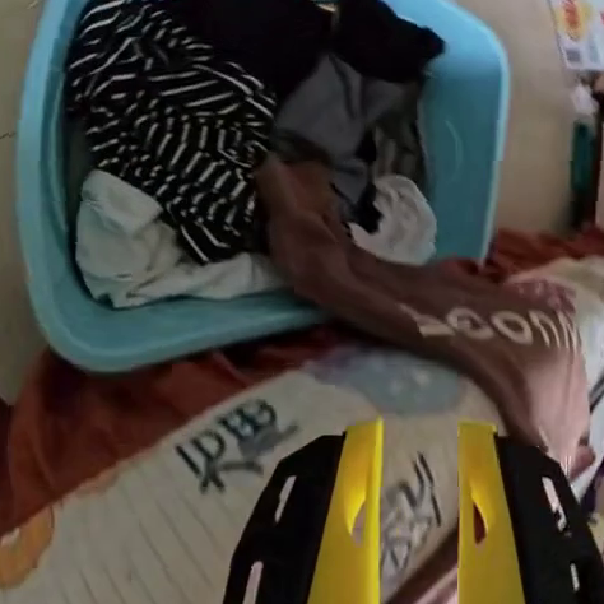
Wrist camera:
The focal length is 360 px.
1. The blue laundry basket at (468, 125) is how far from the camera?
approx. 53.7 centimetres
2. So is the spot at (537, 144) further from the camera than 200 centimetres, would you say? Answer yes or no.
no
